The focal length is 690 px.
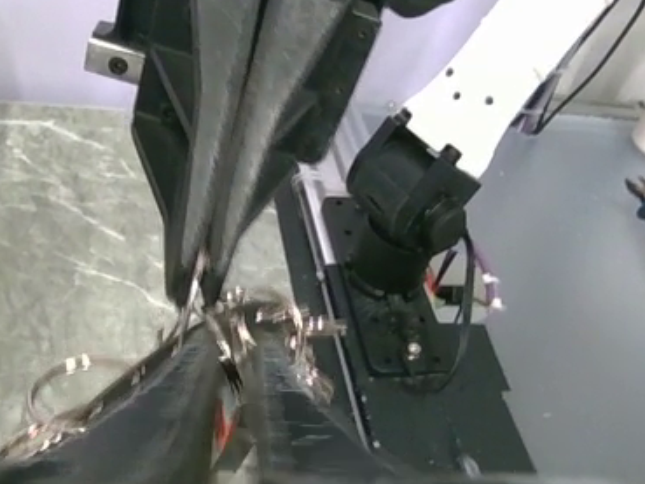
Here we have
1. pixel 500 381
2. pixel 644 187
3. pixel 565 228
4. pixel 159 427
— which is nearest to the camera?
pixel 159 427

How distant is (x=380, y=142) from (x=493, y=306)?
0.650 ft

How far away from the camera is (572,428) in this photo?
53.1 centimetres

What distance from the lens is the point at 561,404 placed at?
1.790 feet

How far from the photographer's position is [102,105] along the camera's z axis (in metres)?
0.74

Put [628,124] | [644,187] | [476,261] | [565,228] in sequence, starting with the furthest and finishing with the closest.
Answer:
[628,124]
[644,187]
[565,228]
[476,261]

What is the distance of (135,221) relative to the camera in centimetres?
58.7

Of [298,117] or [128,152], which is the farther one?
[128,152]

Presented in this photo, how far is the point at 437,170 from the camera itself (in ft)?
1.55

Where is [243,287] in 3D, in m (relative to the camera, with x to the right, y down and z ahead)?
(-0.064, 0.037, 0.554)

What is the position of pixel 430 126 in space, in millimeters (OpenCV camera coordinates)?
(73, -78, 478)

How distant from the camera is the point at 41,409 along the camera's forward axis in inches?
17.32

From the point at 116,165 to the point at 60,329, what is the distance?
201 mm

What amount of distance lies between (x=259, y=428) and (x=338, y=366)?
445 mm

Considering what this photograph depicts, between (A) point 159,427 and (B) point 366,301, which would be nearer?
(A) point 159,427

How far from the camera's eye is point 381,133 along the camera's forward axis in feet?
1.62

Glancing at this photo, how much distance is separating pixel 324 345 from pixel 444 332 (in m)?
0.10

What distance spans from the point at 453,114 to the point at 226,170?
13.76 inches

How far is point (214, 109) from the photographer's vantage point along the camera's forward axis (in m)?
0.15

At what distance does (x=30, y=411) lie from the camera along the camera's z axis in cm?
43.5

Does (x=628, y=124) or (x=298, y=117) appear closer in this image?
(x=298, y=117)

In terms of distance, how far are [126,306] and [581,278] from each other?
421 millimetres

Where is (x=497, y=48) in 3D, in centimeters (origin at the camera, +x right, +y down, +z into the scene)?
(11.3, -12.6, 45.9)
